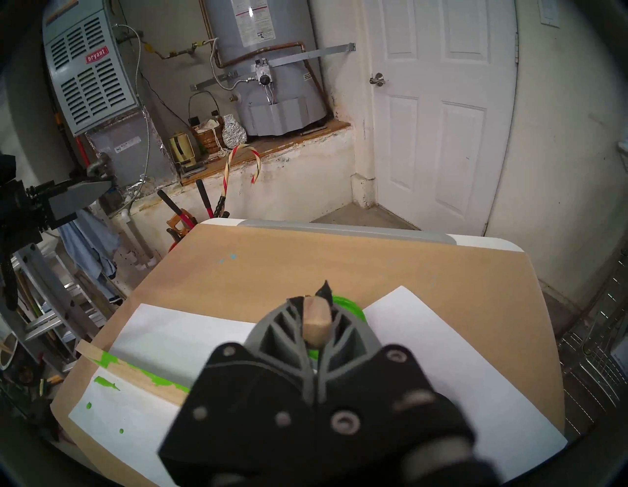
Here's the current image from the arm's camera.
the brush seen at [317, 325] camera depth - 9.9 cm.
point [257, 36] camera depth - 116.7 cm.
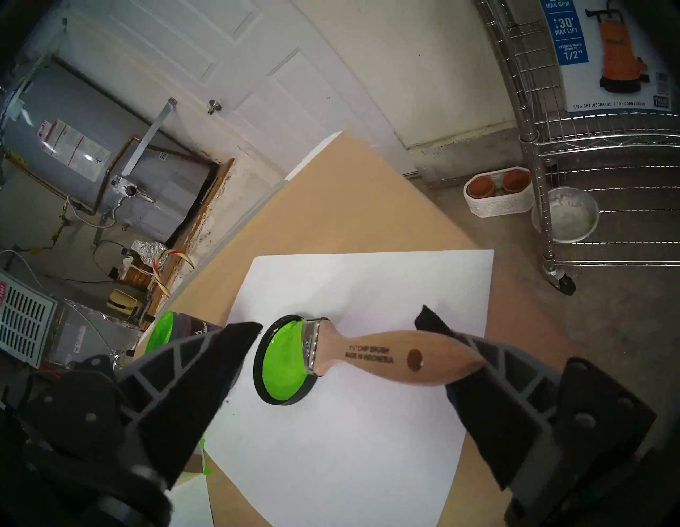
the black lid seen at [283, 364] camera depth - 20.4 cm.
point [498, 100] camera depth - 75.8 cm.
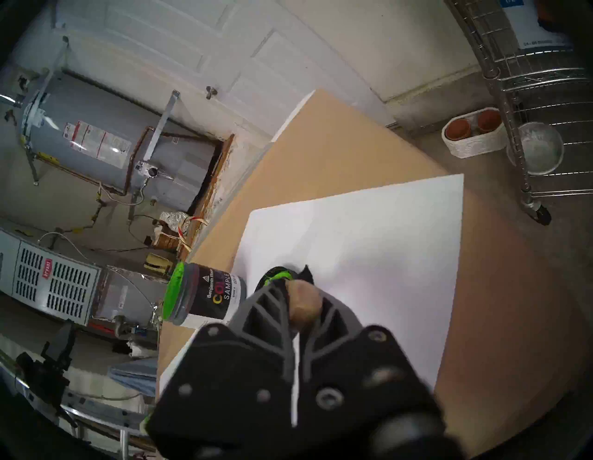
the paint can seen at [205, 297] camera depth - 23.1 cm.
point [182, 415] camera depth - 4.5 cm.
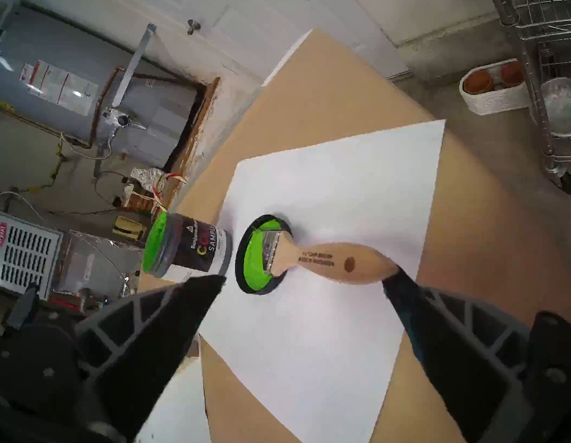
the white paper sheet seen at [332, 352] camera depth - 15.8 cm.
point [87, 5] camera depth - 111.3 cm.
